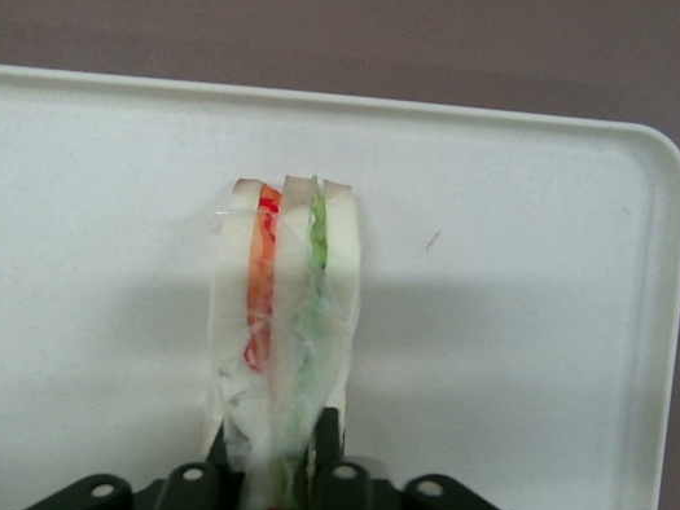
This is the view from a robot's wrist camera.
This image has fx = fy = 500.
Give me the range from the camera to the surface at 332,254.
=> 6.6 inches
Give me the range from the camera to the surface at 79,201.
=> 7.5 inches
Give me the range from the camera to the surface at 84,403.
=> 7.6 inches
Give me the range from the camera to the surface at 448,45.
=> 8.5 inches
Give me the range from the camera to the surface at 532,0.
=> 8.8 inches
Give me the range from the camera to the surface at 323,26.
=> 8.2 inches
